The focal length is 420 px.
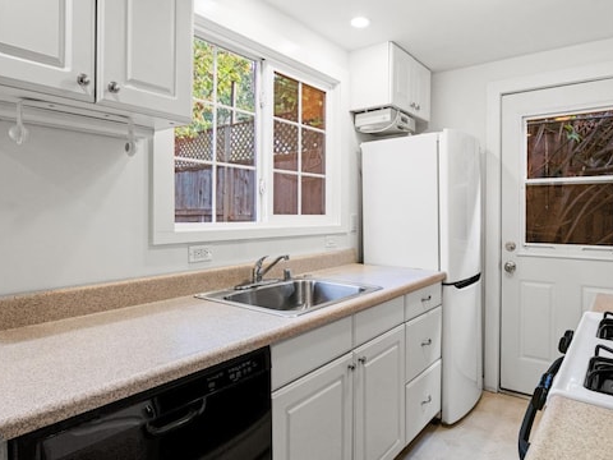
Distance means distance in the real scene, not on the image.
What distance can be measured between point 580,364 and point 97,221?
1578 millimetres

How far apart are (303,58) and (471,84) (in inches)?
53.4

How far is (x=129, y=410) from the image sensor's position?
966mm

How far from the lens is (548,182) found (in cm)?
274

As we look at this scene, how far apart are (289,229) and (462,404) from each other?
151 centimetres

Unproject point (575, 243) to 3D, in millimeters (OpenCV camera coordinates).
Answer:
(1773, 88, 2659)

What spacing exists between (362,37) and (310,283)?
155 cm

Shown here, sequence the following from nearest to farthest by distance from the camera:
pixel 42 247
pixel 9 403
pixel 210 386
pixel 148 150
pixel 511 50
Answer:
1. pixel 9 403
2. pixel 210 386
3. pixel 42 247
4. pixel 148 150
5. pixel 511 50

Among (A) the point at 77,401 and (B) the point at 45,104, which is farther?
(B) the point at 45,104

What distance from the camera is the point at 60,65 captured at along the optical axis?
114 centimetres

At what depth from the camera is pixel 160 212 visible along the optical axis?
5.71ft

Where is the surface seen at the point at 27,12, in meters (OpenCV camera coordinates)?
(-0.69, -0.54, 1.08)

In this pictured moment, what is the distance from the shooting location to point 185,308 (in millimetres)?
1607

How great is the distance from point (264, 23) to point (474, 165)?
4.94 ft

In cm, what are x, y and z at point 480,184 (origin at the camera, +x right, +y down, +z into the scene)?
(122, -32, 285)

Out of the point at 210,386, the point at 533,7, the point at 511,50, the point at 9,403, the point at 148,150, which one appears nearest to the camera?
the point at 9,403

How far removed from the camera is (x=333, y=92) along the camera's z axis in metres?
2.75

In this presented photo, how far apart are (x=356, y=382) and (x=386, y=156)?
1.48 metres

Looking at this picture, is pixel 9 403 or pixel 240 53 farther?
pixel 240 53

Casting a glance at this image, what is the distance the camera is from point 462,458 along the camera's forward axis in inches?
83.4

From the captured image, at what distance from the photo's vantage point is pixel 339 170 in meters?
2.76

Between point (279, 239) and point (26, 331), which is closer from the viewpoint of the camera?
point (26, 331)

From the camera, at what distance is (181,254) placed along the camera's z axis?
1.83 m
